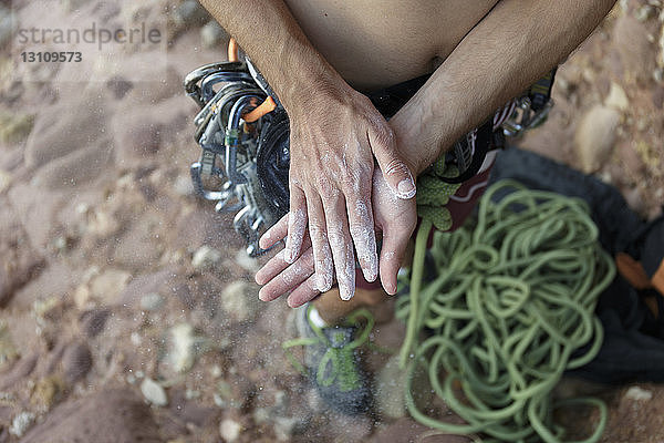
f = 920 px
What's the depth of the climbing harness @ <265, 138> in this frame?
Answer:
0.82 meters, roughly.
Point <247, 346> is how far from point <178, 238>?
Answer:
Just about 0.12 meters.
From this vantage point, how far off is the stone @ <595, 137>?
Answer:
Estimated at 1.45 meters.
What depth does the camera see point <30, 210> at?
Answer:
Its depth is about 0.98 meters.
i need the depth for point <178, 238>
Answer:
About 0.89 meters.
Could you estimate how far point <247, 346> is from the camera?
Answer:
Somewhere near 0.86 meters.
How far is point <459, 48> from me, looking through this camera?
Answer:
Somewhere near 0.78 meters.
